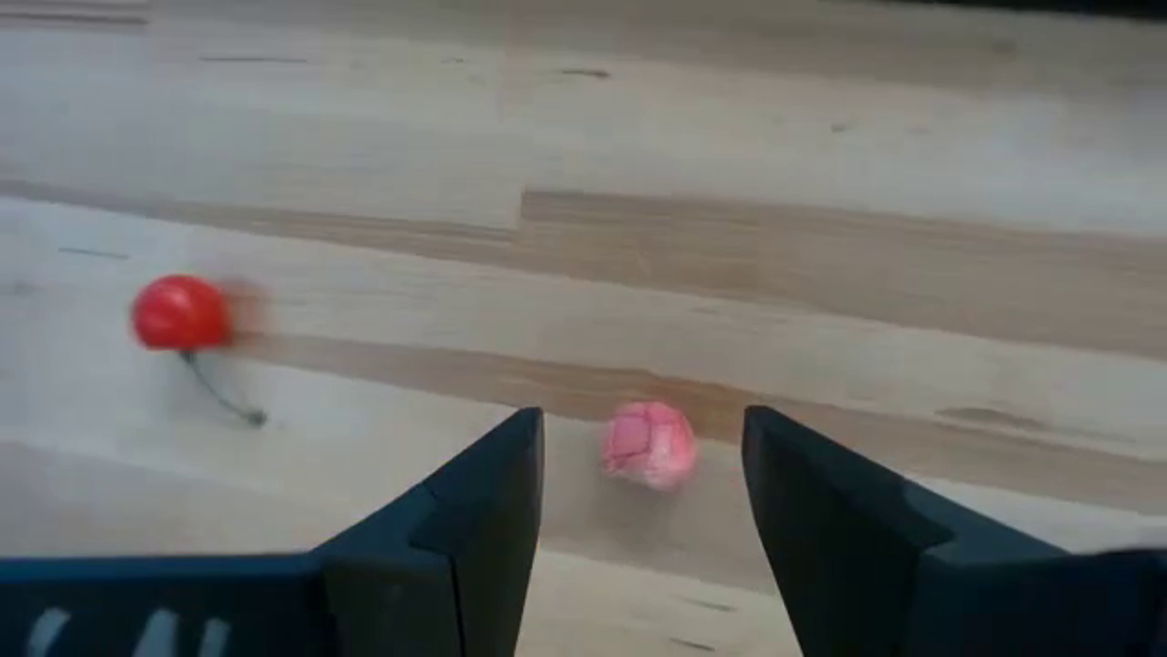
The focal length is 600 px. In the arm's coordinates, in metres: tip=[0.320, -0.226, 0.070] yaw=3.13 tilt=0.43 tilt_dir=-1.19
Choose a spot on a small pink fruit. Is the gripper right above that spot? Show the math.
Small pink fruit: at (650, 444)
Going straight down, the gripper lands at: (668, 401)
Gap right in the picture ~ -0.005 m
Gap up in the picture ~ -0.011 m
Picture right, in the arm's axes = (cos(yaw), sin(yaw)) = (cos(3.13), sin(3.13)) = (-1.000, 0.012)
Picture up, in the arm's axes = (-sin(yaw), cos(yaw)) = (-0.012, -1.000)
Move = gap right * picture right + gap up * picture up = -0.005 * (-1.000, 0.012) + (-0.011) * (-0.012, -1.000) = (0.005, 0.011) m
Goal = tip + move = (0.320, -0.226) + (0.005, 0.011) = (0.325, -0.215) m
Distance to move = sqrt(0.005**2 + 0.011**2) = 0.012 m
Lined up (within 0.02 m)? 0.012 < 0.02, so yes
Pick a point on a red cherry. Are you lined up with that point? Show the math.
Red cherry: at (179, 312)
Going straight down, the gripper lands at: (668, 401)
Gap right in the picture ~ -0.159 m
Gap up in the picture ~ 0.027 m
Picture right, in the arm's axes = (cos(yaw), sin(yaw)) = (cos(3.13), sin(3.13)) = (-1.000, 0.012)
Picture up, in the arm's axes = (-sin(yaw), cos(yaw)) = (-0.012, -1.000)
Move = gap right * picture right + gap up * picture up = -0.159 * (-1.000, 0.012) + 0.027 * (-0.012, -1.000) = (0.159, -0.029) m
Goal = tip + move = (0.320, -0.226) + (0.159, -0.029) = (0.479, -0.255) m
Distance to move = sqrt(0.159**2 + (-0.029)**2) = 0.162 m
Lined up (within 0.02 m)? 0.162 >= 0.02, so no
